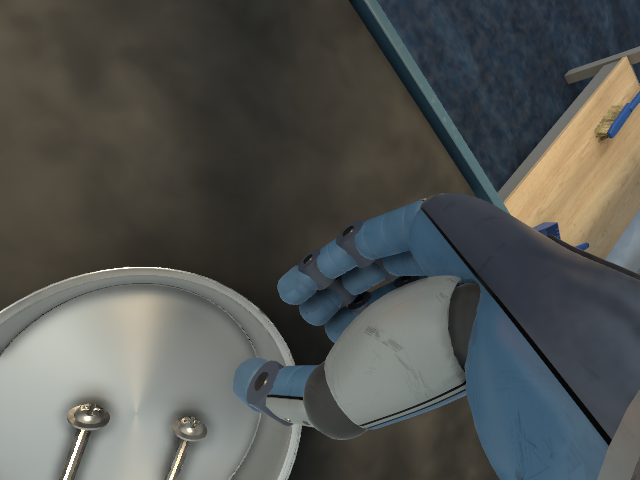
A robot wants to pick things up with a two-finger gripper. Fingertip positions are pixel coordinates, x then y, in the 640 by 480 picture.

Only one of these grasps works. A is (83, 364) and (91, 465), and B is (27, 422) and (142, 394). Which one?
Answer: B

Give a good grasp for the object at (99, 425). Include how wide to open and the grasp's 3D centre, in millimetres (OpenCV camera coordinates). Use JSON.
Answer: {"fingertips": [[78, 440], [101, 376]], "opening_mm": 30, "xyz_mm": [-104, 76, 183]}

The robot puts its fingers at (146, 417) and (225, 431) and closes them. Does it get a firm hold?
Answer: Yes

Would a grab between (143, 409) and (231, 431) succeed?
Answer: Yes

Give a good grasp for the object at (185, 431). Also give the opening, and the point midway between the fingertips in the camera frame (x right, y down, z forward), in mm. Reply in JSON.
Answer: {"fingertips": [[179, 451], [197, 392]], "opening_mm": 30, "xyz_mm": [-66, 91, 202]}

